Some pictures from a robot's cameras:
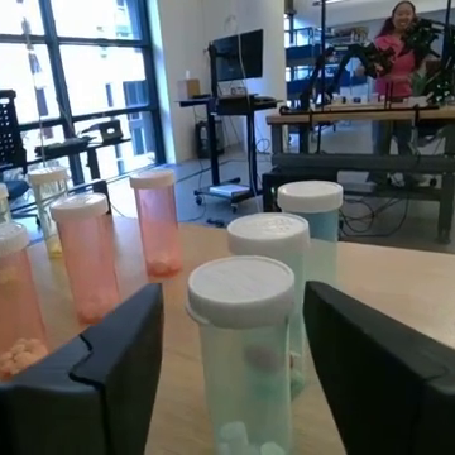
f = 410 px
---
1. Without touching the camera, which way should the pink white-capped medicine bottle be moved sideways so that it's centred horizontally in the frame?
right
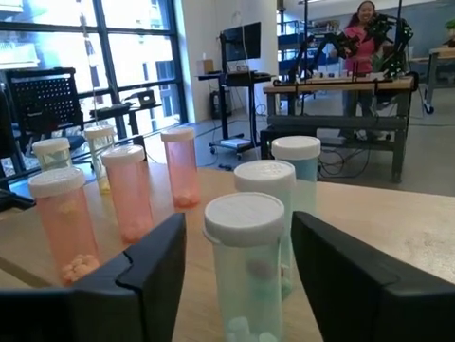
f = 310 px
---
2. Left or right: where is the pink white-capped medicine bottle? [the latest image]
left
